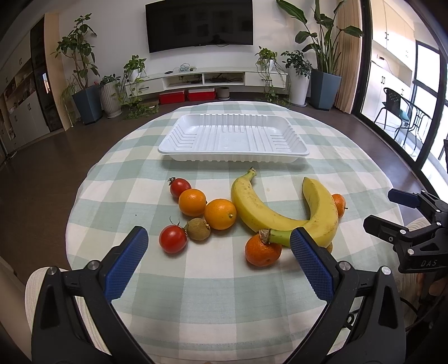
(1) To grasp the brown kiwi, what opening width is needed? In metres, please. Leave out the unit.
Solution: 0.030
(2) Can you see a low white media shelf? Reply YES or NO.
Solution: YES.
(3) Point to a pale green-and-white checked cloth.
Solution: (212,294)
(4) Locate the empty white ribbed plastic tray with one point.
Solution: (233,158)
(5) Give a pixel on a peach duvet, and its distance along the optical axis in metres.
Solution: Peach duvet not found.
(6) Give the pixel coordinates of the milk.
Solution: Not in view.
